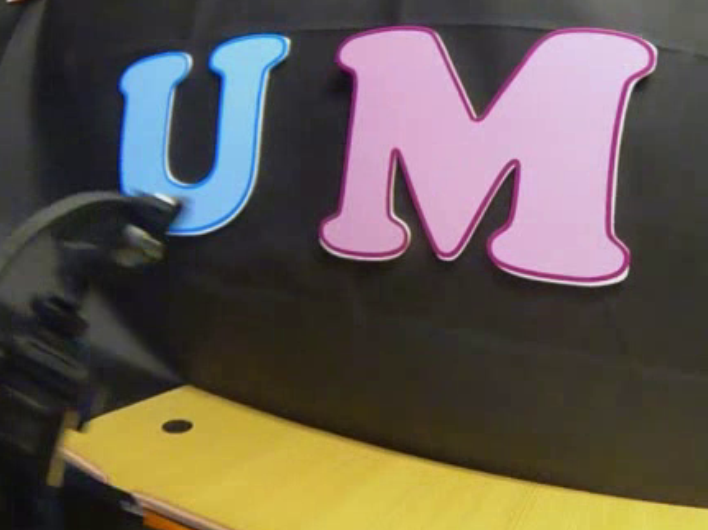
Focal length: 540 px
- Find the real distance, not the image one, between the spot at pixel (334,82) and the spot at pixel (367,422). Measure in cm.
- Approximately 52.7 cm.
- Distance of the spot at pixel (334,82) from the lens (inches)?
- Close to 25.9 in.
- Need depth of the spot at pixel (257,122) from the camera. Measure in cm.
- 71.5 cm.
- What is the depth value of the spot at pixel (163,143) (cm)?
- About 79.2 cm.
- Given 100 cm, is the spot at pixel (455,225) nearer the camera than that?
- yes
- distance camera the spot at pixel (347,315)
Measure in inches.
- About 27.5 in.
